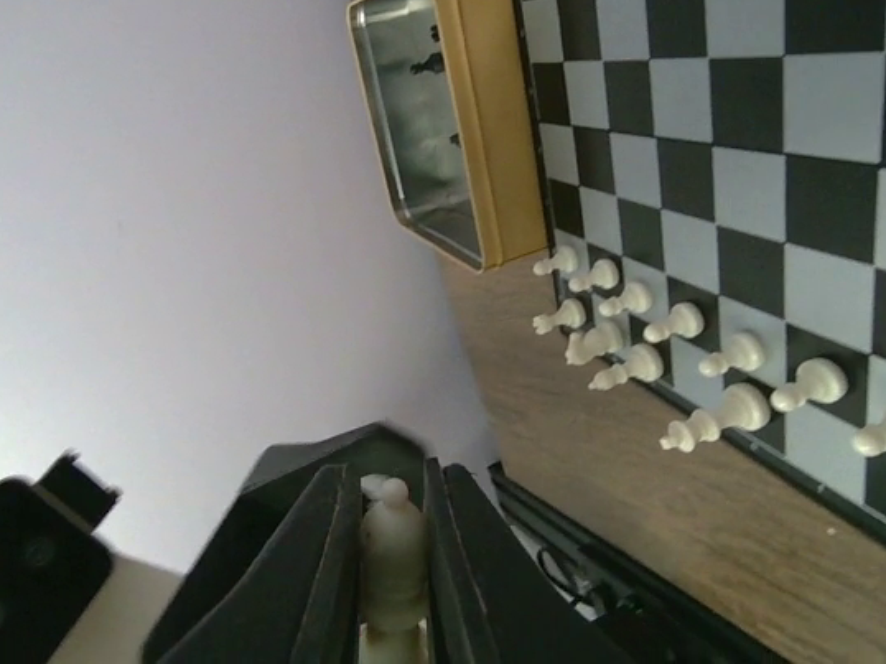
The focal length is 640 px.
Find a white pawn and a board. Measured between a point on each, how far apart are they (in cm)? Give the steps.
White pawn: pixel (819, 383), depth ≈ 22.3 cm
Board: pixel (717, 20), depth ≈ 22.4 cm
Difference across the image ≈ 13.2 cm
Depth difference = 22.4 - 22.3 = 0.1 cm
Total distance = √(difference across the image² + depth difference²) = √(13.2² + 0.1²) = 13.2 cm
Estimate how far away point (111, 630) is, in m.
0.176
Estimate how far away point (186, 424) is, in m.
0.673
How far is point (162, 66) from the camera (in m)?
0.691
